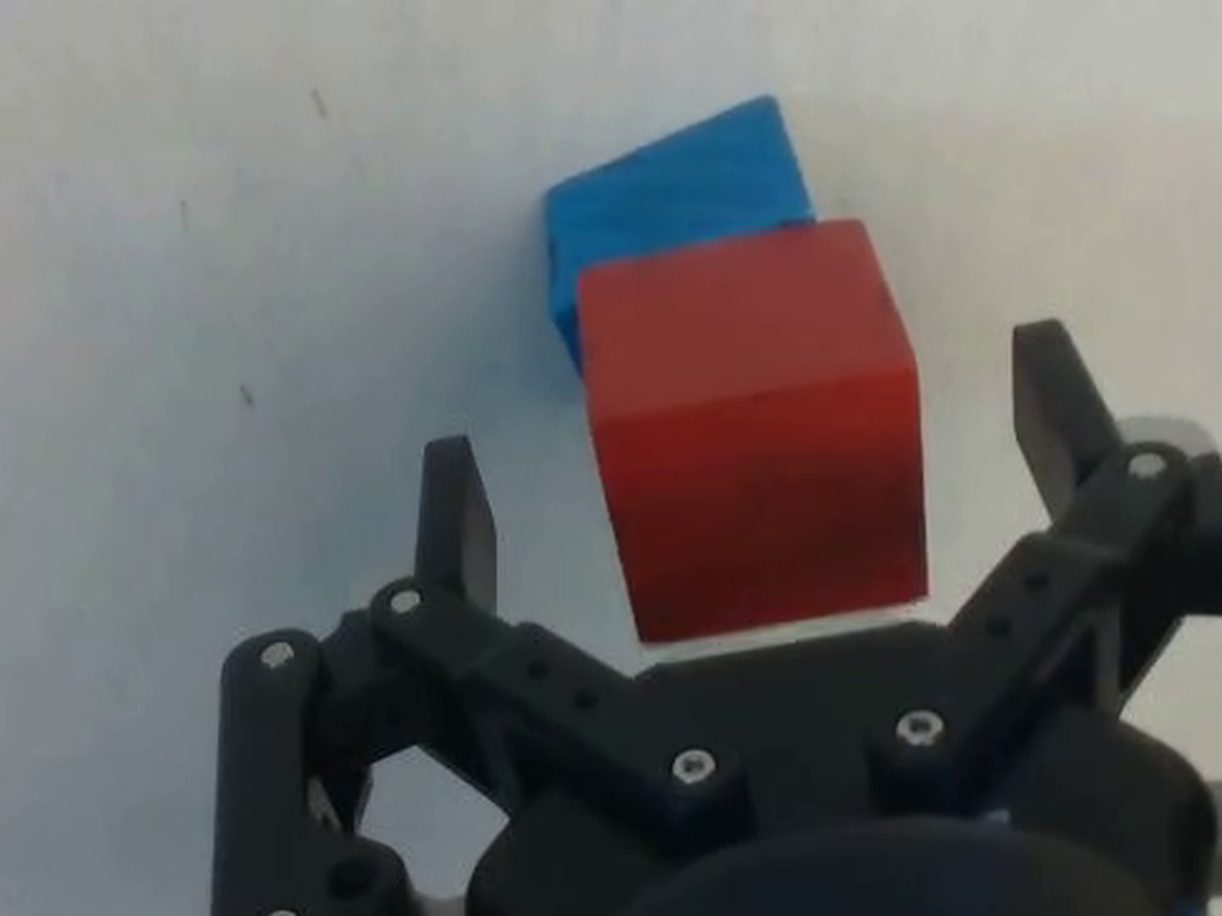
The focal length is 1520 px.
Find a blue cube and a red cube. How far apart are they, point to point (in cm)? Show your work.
Blue cube: at (668, 212), depth ≈ 27.6 cm
Red cube: at (749, 420), depth ≈ 22.5 cm
Offset across the image ≈ 4.5 cm
Depth offset = 27.6 - 22.5 = 5.1 cm
Distance = √(offset across the image² + depth offset²) = √(4.5² + 5.1²) = 6.8 cm
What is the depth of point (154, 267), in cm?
31.6
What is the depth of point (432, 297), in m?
0.322
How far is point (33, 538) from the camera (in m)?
0.361
